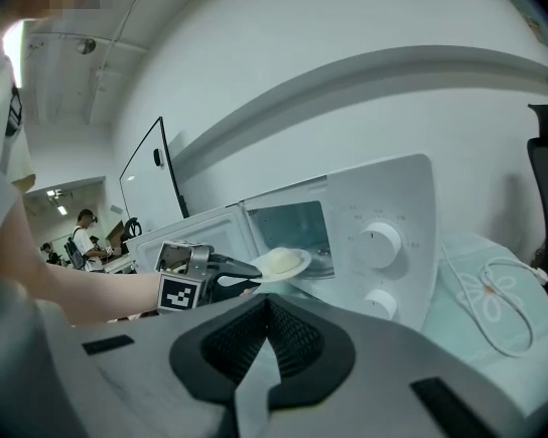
Which has more distance from the camera: the plate seen at (304, 261) or the spot at pixel (314, 315)?
the plate seen at (304, 261)

Using depth, how far is the microwave seen at (385, 230) from the spot at pixel (336, 247)?
0.108 m

Estimate, in the real 3D scene, the distance from the plate seen at (304, 261) to the spot at pixel (274, 174).
0.630 m

Guess how far the microwave seen at (385, 230) is from the lens.
0.111 m

